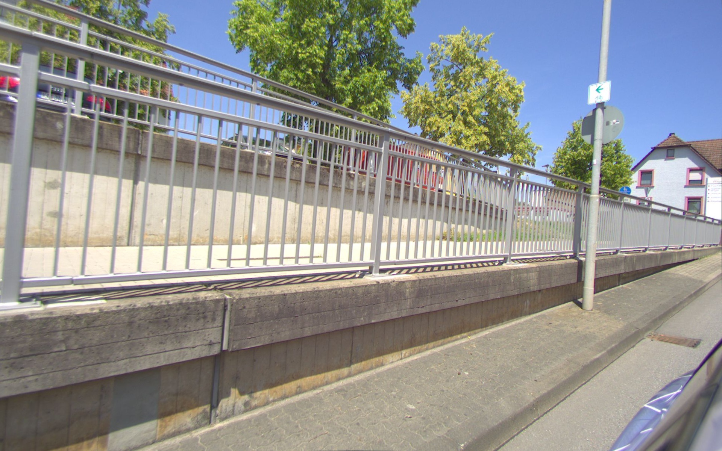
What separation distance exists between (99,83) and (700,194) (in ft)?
161

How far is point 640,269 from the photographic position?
28.9 feet

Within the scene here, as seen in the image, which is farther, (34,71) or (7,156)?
(7,156)

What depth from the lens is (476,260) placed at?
5.05m

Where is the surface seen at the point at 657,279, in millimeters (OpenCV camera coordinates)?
(6985, 1296, 8669)

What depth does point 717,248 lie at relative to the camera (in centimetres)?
1619

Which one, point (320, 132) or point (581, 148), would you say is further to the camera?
point (581, 148)

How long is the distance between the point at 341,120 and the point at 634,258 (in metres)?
8.00

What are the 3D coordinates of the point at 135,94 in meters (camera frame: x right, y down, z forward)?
(-1.23, -0.68, 2.08)

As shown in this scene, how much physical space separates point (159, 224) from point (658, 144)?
48304 millimetres

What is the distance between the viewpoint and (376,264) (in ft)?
14.0

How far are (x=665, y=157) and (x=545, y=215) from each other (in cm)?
4431

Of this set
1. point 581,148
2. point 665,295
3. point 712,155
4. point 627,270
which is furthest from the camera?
point 712,155

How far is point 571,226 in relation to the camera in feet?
20.5

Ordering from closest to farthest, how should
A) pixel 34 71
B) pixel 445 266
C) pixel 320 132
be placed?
pixel 34 71
pixel 320 132
pixel 445 266

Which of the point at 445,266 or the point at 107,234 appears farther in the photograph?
the point at 107,234

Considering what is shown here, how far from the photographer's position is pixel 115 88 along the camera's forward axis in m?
2.00

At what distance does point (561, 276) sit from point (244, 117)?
5127 mm

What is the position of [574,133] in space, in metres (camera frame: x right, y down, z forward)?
(16.68, -6.47, 28.55)

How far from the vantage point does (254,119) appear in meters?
2.55

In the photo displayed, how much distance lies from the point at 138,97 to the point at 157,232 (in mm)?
3777

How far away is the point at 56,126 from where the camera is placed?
456 centimetres

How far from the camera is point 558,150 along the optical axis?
94.1 ft
